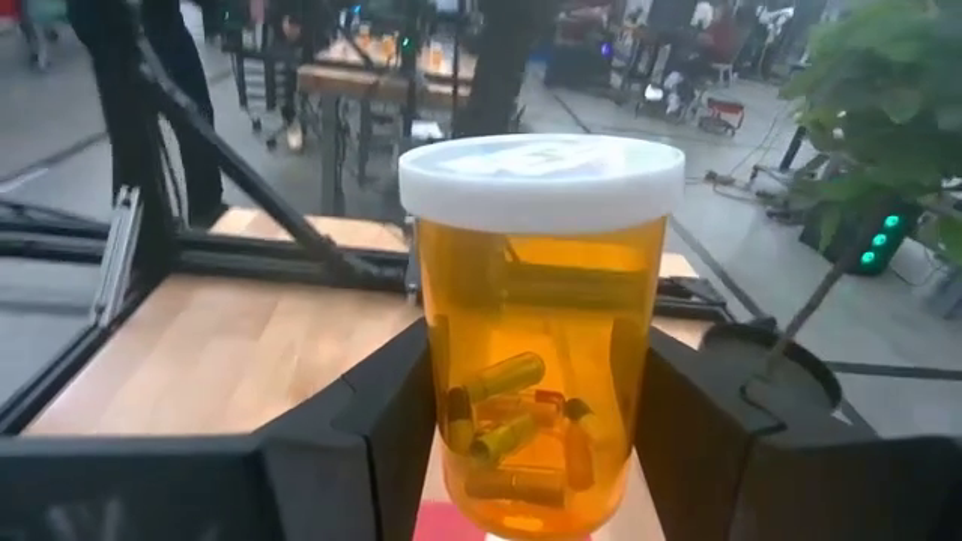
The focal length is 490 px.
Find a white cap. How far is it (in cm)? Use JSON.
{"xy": [532, 182], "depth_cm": 6.8}
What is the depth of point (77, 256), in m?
0.576
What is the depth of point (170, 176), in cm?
55.1
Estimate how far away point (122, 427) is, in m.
0.400
